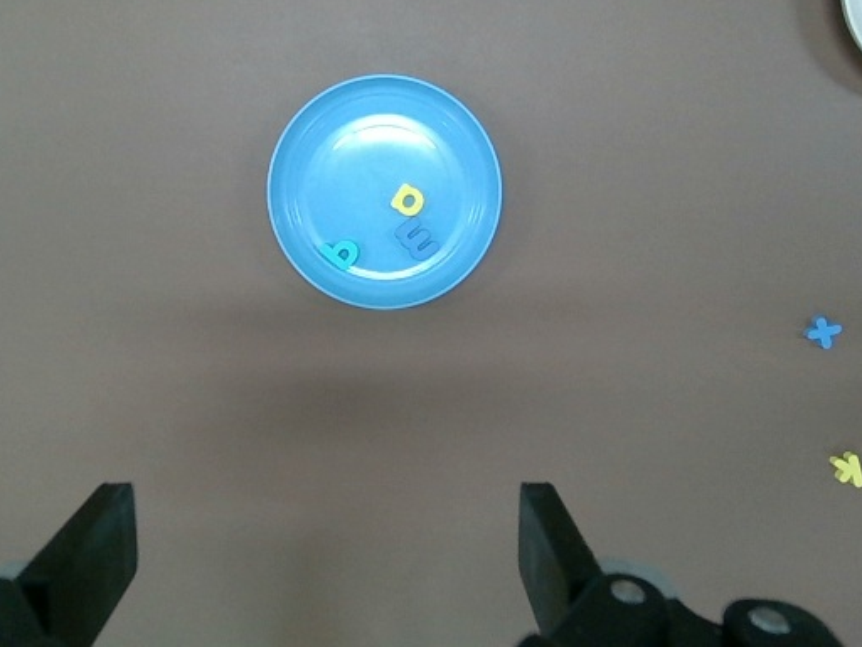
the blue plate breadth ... 19.9 centimetres.
